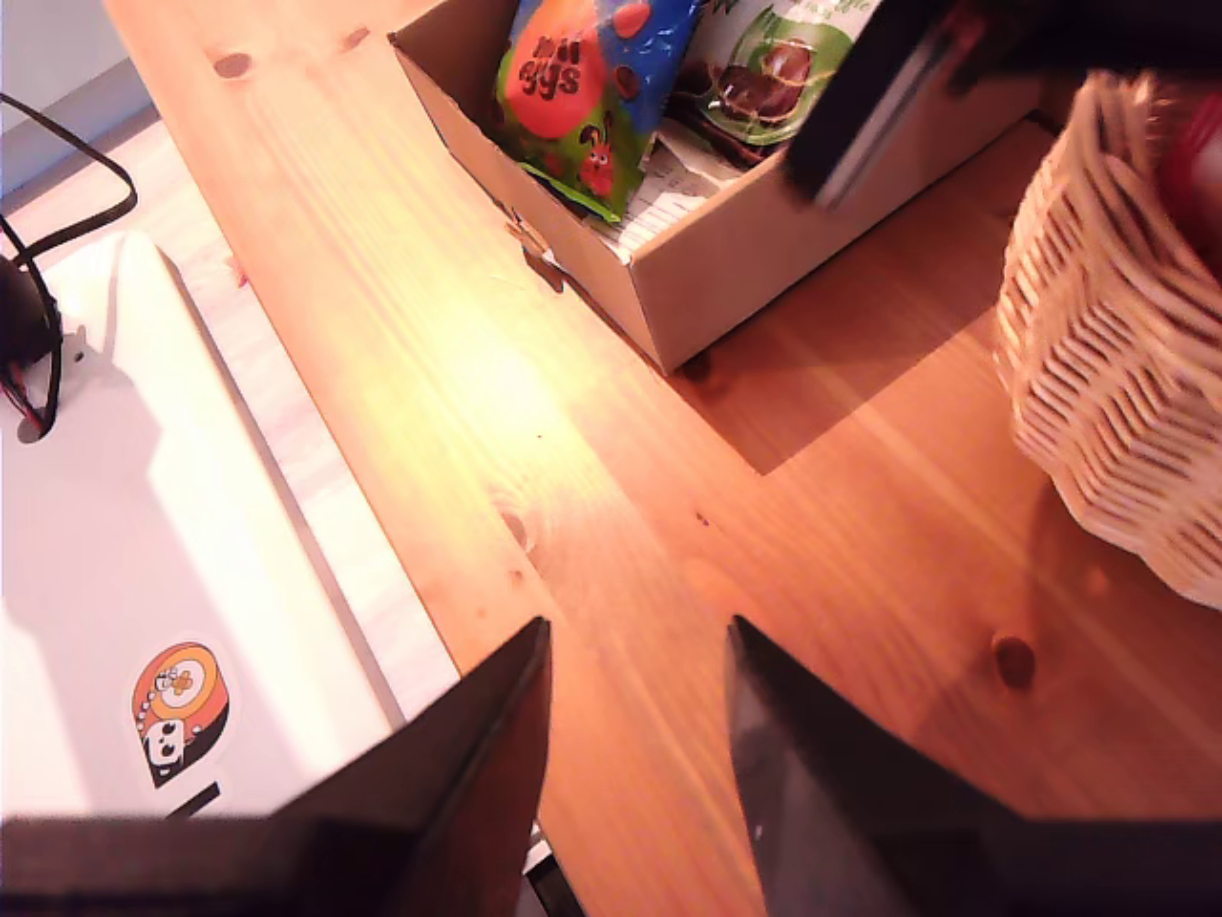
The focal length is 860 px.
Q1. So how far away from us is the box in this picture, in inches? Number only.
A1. 12.6

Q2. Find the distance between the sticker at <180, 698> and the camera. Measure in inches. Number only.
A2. 12.8

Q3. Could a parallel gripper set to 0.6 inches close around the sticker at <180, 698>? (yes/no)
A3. No.

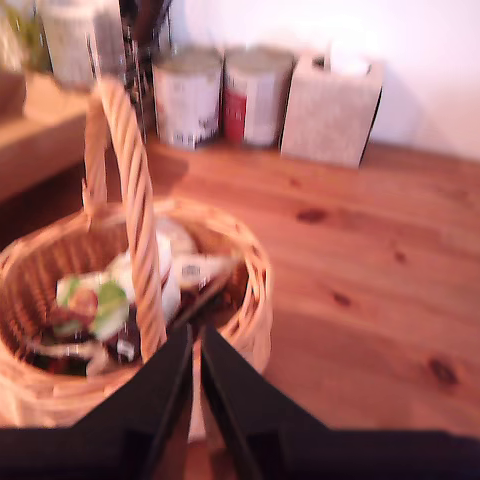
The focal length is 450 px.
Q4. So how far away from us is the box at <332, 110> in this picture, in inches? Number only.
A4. 23.3

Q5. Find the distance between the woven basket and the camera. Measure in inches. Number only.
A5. 13.7

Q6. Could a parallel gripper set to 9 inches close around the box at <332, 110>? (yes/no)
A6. Yes.

